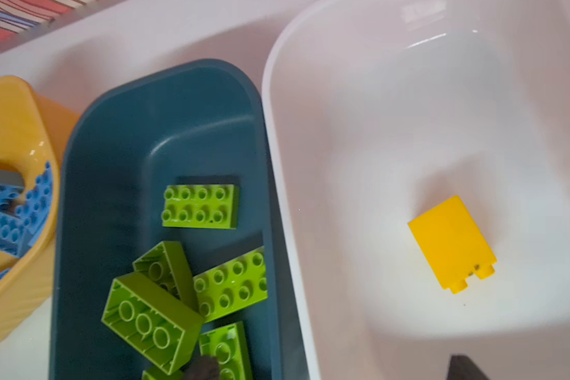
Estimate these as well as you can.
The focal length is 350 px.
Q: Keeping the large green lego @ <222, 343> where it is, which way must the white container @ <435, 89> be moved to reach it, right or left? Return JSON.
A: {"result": "left"}
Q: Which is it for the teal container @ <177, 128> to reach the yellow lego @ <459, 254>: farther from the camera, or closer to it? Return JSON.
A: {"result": "closer"}
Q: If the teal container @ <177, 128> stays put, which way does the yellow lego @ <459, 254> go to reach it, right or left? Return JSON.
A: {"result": "left"}
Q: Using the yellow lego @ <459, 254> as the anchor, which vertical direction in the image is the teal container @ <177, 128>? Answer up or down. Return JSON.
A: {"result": "up"}
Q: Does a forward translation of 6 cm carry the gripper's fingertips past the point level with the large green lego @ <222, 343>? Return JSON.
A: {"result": false}
